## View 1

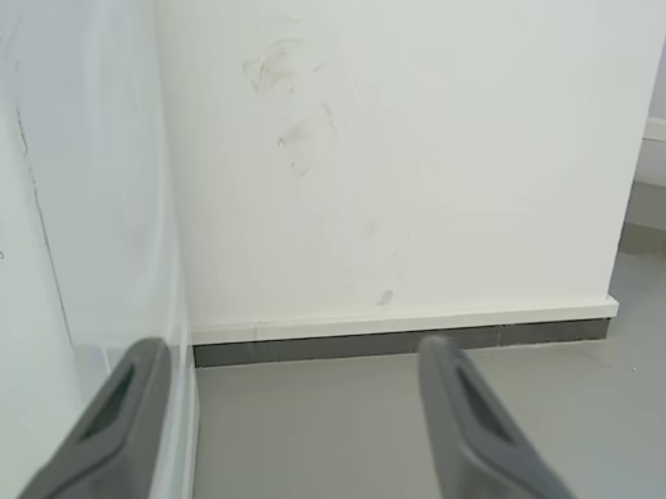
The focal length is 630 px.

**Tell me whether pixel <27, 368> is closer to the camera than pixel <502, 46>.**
yes

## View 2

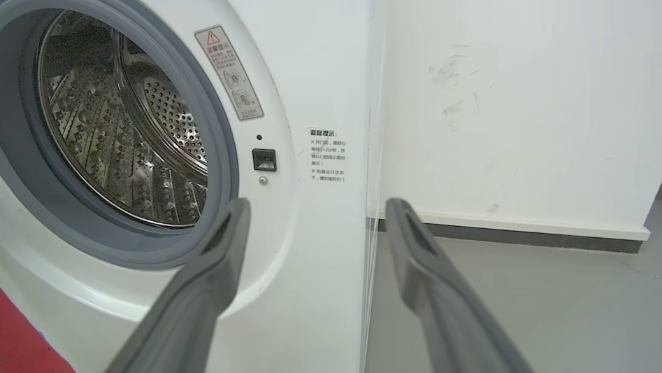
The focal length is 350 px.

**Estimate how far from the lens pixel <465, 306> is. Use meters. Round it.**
0.07 m

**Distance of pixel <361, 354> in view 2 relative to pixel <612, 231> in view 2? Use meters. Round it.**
0.83 m

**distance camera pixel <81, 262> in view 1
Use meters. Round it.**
0.35 m

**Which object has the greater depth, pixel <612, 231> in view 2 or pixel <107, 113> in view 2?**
pixel <612, 231> in view 2

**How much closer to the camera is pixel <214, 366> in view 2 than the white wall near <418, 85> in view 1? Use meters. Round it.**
0.41 m

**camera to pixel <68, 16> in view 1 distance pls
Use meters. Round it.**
0.37 m

